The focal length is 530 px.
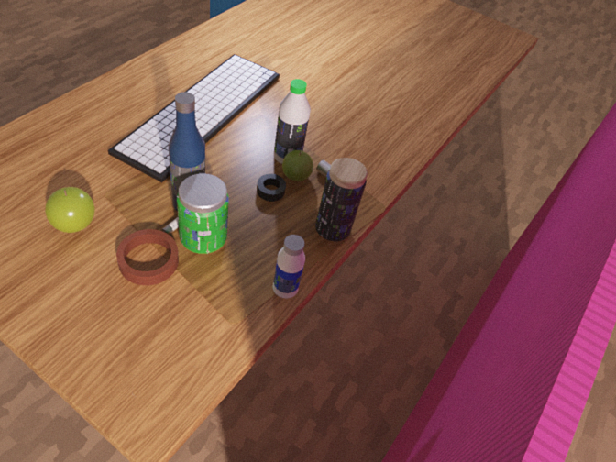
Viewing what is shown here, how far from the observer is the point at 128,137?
1.025 metres

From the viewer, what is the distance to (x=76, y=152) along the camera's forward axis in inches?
39.57

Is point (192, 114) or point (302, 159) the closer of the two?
point (192, 114)

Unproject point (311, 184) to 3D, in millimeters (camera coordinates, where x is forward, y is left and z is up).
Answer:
(1038, -6, 91)

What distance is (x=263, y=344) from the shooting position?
2.639 ft

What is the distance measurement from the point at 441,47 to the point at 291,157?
2.266ft

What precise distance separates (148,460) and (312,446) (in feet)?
3.067

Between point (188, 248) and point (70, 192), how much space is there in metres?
0.211

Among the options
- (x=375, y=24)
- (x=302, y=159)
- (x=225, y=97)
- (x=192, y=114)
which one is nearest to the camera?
(x=192, y=114)

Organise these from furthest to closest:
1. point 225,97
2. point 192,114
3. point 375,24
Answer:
point 375,24 → point 225,97 → point 192,114

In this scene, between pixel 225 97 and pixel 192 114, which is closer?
pixel 192 114

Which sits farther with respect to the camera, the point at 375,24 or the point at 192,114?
the point at 375,24

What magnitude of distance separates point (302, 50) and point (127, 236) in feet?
2.385

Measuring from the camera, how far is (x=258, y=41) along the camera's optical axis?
134.5cm

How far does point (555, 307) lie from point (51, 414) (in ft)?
4.696

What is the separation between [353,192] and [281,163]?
25.6 cm

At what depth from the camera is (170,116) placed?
3.555ft

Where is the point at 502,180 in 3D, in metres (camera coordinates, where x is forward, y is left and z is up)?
(2.399, -0.861, 0.226)

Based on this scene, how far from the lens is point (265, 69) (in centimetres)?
123.9

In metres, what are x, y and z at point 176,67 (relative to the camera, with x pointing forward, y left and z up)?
(1.227, 0.308, 0.383)

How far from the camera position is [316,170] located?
1.053 metres

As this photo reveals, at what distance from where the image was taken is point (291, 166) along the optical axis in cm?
100.0

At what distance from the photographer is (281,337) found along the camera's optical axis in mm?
1733
